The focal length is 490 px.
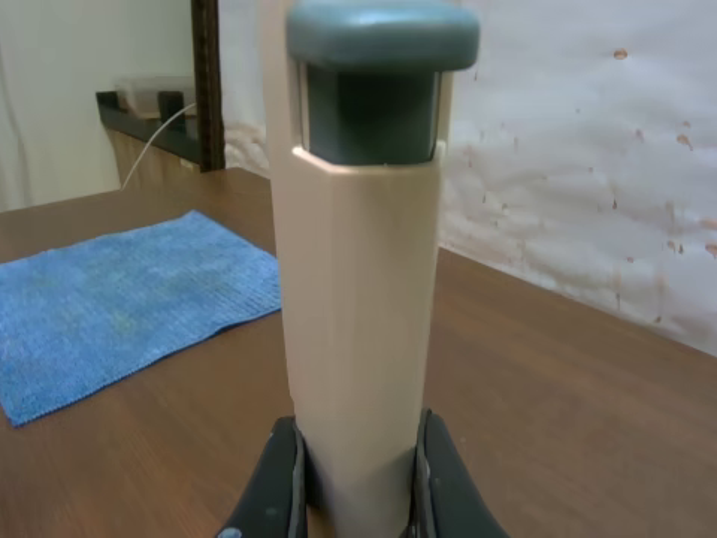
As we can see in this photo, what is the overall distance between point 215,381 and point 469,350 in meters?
0.227

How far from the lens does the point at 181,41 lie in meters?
1.628

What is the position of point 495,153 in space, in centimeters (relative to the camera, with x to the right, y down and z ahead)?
(15.8, -13.4, 56.7)

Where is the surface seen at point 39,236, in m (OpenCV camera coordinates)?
(-0.429, -0.043, 0.651)

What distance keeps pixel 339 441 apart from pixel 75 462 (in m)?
0.328

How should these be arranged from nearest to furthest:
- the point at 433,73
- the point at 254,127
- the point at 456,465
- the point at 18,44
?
the point at 433,73 < the point at 456,465 < the point at 254,127 < the point at 18,44

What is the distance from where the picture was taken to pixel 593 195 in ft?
1.636

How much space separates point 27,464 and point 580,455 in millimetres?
381

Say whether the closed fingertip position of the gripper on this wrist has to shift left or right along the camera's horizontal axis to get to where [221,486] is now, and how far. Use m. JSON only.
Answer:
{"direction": "left", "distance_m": 0.088}

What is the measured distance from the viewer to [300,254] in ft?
0.233

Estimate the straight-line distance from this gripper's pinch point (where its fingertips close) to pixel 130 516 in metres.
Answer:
0.267

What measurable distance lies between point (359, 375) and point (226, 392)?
34.9 cm

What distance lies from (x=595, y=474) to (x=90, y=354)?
41.3cm

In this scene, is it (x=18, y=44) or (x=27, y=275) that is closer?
(x=27, y=275)

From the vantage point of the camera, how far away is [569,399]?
0.397 metres

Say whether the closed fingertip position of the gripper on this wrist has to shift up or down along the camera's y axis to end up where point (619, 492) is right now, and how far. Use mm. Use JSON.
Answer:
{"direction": "down", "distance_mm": 116}

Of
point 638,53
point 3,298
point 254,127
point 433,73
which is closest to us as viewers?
point 433,73

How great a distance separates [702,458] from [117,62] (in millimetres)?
1723

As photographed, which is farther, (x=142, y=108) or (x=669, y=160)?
(x=142, y=108)

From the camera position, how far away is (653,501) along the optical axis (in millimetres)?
313

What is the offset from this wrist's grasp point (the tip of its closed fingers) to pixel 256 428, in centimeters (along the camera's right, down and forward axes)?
(-7.6, 8.7, 26.1)

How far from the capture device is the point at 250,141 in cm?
92.8

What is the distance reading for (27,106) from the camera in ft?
4.520

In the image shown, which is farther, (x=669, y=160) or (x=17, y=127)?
(x=17, y=127)

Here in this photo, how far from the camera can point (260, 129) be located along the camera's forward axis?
893 mm

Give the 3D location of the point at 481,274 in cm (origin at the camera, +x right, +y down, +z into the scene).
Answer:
(14.8, 0.6, 58.8)

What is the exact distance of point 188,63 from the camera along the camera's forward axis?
166.6 cm
